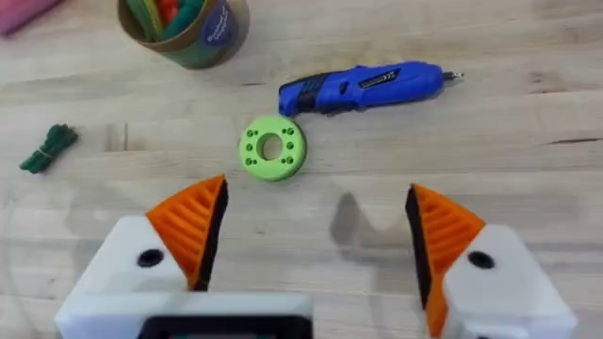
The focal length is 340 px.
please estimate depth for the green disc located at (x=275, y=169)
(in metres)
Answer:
Roughly 0.448 m from the viewpoint.
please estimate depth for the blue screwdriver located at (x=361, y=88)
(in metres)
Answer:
Roughly 0.415 m from the viewpoint.
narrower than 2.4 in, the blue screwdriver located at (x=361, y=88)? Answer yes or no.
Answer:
yes
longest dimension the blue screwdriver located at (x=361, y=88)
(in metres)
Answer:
Somewhere around 0.223 m.
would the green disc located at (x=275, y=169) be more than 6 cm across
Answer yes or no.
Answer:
yes
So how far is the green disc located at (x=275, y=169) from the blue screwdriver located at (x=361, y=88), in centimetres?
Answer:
Just about 14.9 cm.
